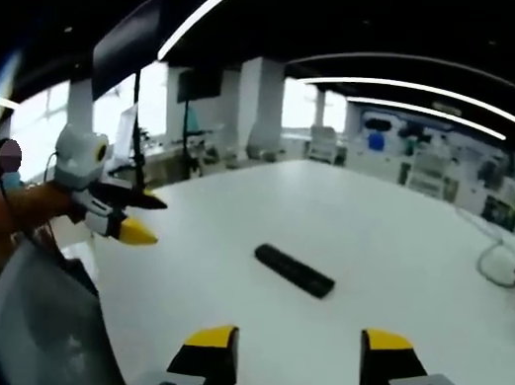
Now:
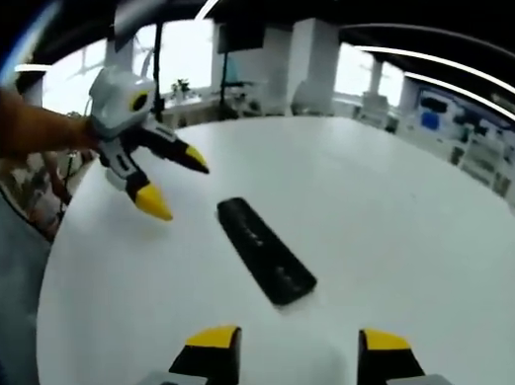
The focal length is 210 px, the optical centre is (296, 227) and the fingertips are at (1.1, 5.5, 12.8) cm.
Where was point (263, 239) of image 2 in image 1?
[286, 263]
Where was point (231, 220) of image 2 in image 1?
[268, 257]
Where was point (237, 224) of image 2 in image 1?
[269, 259]
